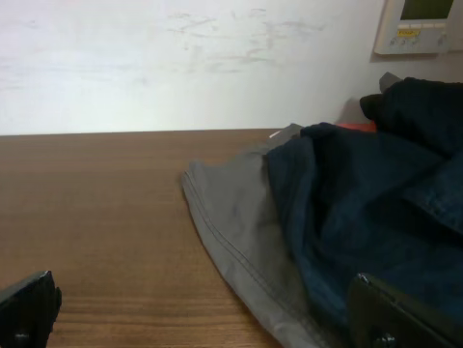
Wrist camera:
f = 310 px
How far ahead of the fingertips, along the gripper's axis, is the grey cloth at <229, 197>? ~28.8cm
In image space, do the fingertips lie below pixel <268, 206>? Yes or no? yes
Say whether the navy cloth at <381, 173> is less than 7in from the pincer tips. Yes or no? no
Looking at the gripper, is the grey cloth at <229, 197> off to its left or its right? right
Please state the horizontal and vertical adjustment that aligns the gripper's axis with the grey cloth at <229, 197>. right by 3.4cm, down by 12.8cm
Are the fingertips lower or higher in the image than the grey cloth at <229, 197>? lower
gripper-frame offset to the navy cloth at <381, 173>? right by 20.9cm, down by 8.1cm, forward by 26.1cm
